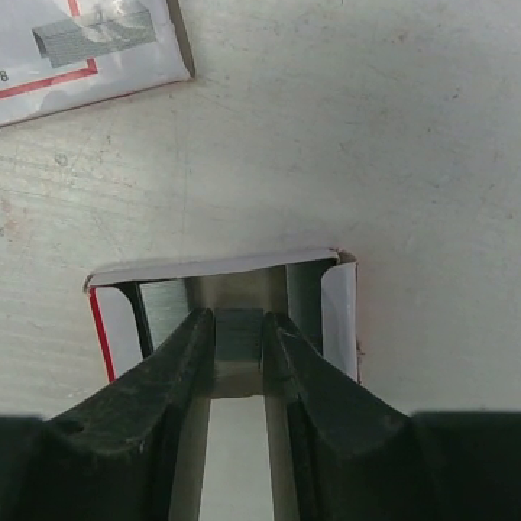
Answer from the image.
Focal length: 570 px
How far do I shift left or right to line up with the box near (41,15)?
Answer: left: 4.2 cm
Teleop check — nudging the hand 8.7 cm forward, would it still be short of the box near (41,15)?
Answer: no
